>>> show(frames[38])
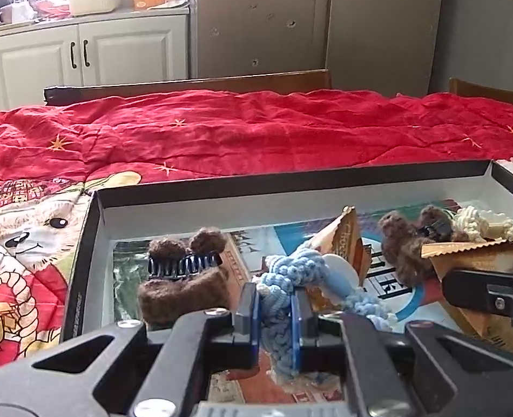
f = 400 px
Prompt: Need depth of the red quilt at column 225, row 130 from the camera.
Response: 15.9 inches

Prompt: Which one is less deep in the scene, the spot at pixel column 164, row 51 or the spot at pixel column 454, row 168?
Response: the spot at pixel column 454, row 168

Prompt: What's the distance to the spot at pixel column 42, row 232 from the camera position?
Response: 10.3 inches

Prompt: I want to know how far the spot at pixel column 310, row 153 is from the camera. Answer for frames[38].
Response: 15.3 inches

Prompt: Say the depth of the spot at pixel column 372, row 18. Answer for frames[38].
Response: 49.9 inches

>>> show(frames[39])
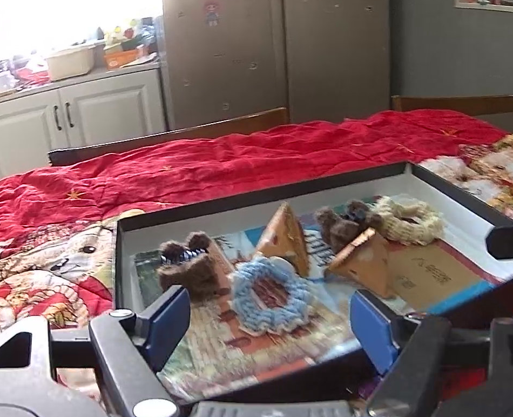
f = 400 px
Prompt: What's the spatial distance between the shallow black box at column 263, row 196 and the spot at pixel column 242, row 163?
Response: 6.0 inches

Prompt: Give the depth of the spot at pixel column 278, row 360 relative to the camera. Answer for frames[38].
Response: 5.5 inches

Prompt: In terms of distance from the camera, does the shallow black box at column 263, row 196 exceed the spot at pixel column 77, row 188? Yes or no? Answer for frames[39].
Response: no

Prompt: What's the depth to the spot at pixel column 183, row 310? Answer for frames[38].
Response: 7.1 inches

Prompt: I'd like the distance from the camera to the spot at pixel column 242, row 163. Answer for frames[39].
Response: 20.9 inches

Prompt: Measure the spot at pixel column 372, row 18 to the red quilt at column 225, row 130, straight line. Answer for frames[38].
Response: 44.6 inches

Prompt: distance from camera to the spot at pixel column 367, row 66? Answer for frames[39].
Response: 59.9 inches

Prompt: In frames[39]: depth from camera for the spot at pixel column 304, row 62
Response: 56.9 inches

